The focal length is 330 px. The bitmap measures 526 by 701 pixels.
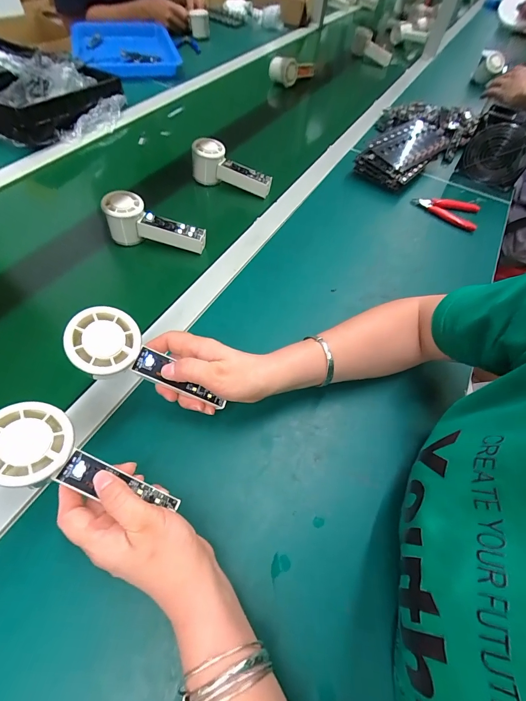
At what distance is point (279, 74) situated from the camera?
2.909 ft

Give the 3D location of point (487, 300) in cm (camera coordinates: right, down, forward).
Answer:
(20.1, -4.5, 29.2)

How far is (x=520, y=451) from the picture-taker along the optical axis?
0.198m

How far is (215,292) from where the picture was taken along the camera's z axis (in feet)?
1.514

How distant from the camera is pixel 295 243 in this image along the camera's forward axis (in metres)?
0.548

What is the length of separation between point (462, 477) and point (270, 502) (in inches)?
7.16

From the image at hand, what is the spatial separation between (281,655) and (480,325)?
31.9 centimetres

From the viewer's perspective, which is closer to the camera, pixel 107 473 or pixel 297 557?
pixel 107 473

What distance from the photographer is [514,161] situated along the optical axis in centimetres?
64.6

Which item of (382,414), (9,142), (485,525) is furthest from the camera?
(9,142)

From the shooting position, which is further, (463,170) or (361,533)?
(463,170)

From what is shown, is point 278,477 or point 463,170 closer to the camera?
point 278,477

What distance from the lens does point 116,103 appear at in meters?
0.713

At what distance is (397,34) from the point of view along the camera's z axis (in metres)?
1.230

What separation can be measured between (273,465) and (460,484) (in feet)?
0.600

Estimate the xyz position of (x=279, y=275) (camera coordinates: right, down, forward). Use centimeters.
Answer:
(2.6, -11.7, 50.8)

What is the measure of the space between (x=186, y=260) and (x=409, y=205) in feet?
1.435

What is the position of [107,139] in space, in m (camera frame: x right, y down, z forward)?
(-0.335, -0.454, 0.701)

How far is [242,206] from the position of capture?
0.626 metres

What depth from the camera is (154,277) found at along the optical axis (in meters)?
0.600

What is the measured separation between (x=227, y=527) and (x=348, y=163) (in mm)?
688

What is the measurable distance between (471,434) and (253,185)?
52.8 centimetres

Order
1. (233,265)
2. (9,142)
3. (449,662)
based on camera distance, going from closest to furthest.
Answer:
(449,662) < (233,265) < (9,142)
